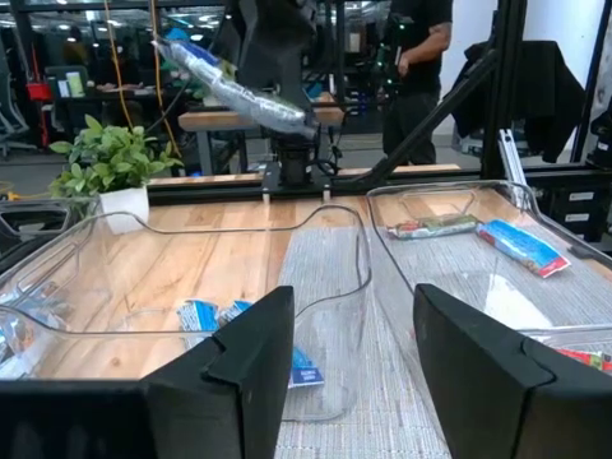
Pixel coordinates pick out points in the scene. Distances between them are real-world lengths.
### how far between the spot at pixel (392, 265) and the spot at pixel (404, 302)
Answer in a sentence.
A straight line from the spot at pixel (392, 265) to the spot at pixel (404, 302) would be 8.3 cm long.

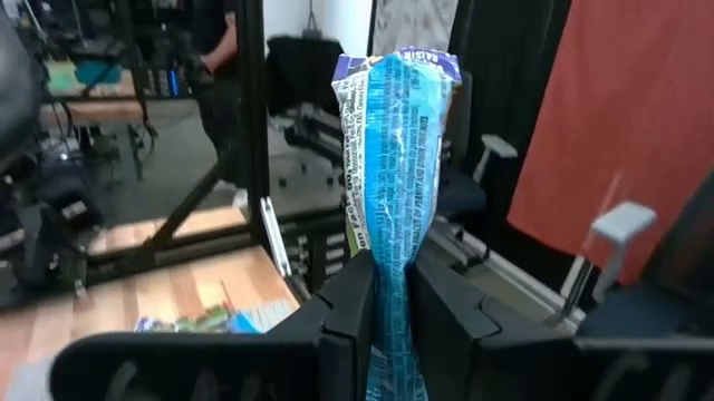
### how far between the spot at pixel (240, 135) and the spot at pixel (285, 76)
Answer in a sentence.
A straight line from the spot at pixel (240, 135) to the spot at pixel (285, 76) would be 229.0 cm long.

